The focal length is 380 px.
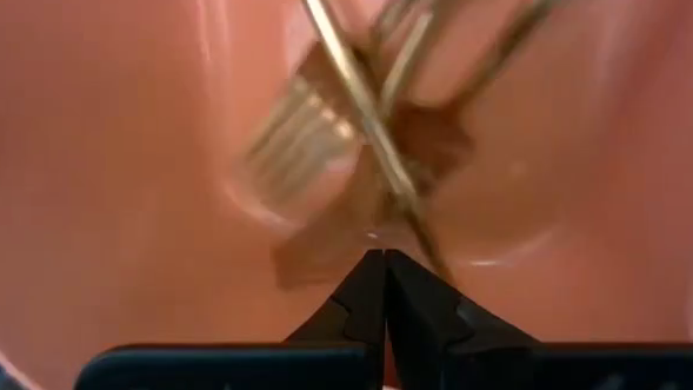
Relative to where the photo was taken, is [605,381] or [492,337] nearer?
[605,381]

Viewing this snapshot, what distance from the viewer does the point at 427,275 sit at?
0.087 metres

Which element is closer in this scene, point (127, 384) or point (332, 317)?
point (127, 384)

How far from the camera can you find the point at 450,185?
0.446ft

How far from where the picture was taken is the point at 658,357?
1.36 inches

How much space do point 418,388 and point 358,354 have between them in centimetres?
4.6

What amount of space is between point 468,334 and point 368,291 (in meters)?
0.023

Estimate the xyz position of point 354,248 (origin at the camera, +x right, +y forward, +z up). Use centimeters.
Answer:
(0.3, 14.9, -2.1)

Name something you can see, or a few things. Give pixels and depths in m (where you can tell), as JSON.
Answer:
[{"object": "slim gold handle", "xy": [385, 149], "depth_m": 0.133}, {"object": "gold utensil", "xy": [368, 126]}]

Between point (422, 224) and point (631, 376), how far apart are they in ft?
0.345

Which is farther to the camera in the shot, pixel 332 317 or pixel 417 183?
pixel 417 183

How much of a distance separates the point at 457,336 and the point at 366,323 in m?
0.015

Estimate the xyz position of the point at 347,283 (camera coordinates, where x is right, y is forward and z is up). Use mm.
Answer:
(0, 82, -19)

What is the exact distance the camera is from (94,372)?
3.6 centimetres

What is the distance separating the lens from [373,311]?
6.8cm

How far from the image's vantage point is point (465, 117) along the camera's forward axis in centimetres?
12.7

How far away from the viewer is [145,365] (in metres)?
0.035

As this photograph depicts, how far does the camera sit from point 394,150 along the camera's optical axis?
0.134 m
